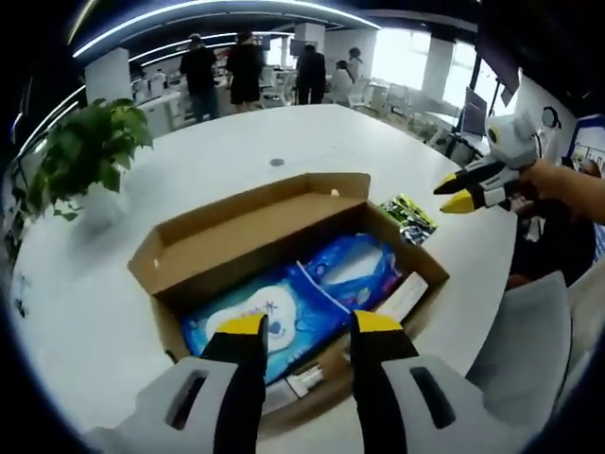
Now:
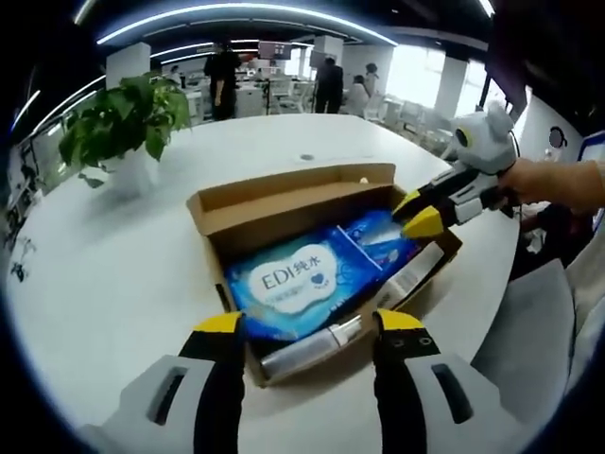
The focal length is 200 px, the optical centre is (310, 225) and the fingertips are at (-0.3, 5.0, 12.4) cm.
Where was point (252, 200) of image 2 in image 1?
[215, 226]
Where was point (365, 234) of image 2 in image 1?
[329, 270]
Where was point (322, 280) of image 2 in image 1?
[279, 329]
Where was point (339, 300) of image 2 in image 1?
[298, 351]
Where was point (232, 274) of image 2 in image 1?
[189, 323]
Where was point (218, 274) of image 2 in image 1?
[170, 334]
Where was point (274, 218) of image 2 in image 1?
[226, 265]
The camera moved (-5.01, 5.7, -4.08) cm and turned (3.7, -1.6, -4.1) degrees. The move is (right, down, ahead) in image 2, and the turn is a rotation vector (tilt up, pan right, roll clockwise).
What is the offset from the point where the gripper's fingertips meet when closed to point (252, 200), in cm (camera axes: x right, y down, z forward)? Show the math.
Match in image 1: (215, 226)
Lens distortion: too large to triangulate
Estimated depth ≈ 35.2 cm
Right of the camera ≈ -10.4 cm
Down from the camera ≈ -4.6 cm
Offset = (right, down, depth) − fingertips = (-10.4, -4.6, 35.2) − (-0.3, 5.0, 12.4) = (-10.1, -9.6, 22.8) cm
Would the fingertips close on that exact spot? no
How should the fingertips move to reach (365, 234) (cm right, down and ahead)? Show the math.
Match in image 1: (329, 270)
Lens distortion: small
Corrected for the turn = (329, 270) rotated by (-3.7, 1.6, 4.1) degrees = (331, 285)
Disparity in y = 285 − 234 = 51 px
Pixels from centre = 285 − 225 = 60 px
Depth = (focal length × move down − pixels from centre × move ahead) ÷ disparity = (200 × 5.7 − 60 × (-4.08)) ÷ 51 = (1140 − (-244.8)) ÷ 51 = 1384.8 ÷ 51 = 27.2 cm
Right of the camera ≈ 7.7 cm
Down from the camera ≈ 1.2 cm
Offset = (right, down, depth) − fingertips = (7.7, 1.2, 27.2) − (-0.3, 5.0, 12.4) = (8.0, -3.8, 14.8) cm
Would the fingertips close on that exact spot? no
